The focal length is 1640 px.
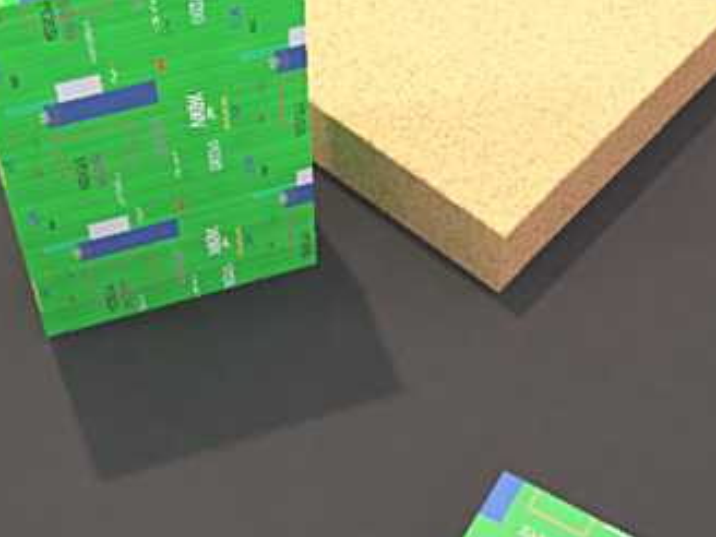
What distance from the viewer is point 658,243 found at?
0.573 metres

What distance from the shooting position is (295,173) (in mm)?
523

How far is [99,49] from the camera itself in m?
0.449

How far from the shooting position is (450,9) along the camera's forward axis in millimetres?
590
